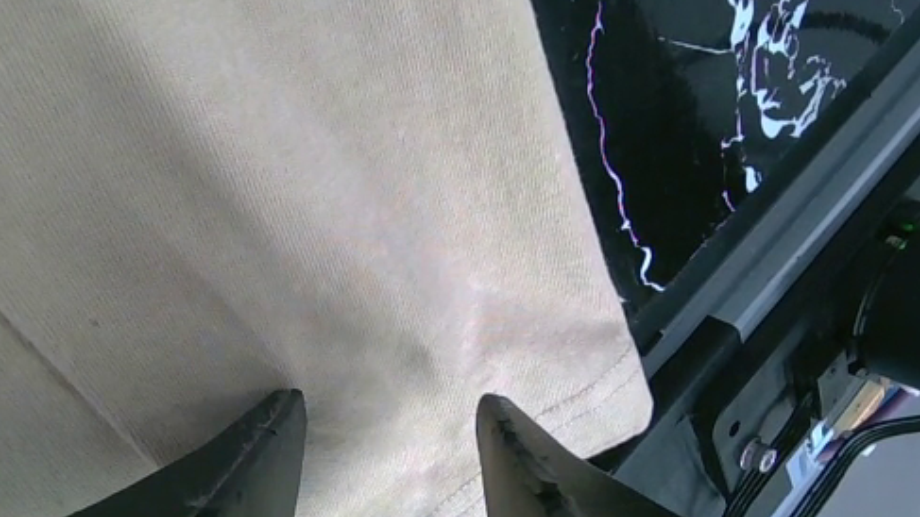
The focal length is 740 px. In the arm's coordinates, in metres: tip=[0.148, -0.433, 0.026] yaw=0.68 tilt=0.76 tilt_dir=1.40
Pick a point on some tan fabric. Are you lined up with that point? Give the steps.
Tan fabric: pixel (161, 144)
Spot straight below the gripper: (351, 393)
Gap right in the image ≈ -0.035 m
Gap up in the image ≈ 0.055 m
Image right, in the arm's axes = (cos(yaw), sin(yaw)) = (cos(0.68), sin(0.68)) = (0.778, 0.629)
Image up, in the arm's axes = (-sin(yaw), cos(yaw)) = (-0.629, 0.778)
Move = gap right · image right + gap up · image up = -0.035 · (0.778, 0.629) + 0.055 · (-0.629, 0.778) = (-0.062, 0.021) m
New position = tip + move = (0.148, -0.433) + (-0.062, 0.021) = (0.086, -0.412) m
Length of the move = √((-0.062)² + 0.021²) = 0.065 m
Lined up (within 0.02 m)? 0.065 ≥ 0.02, so no
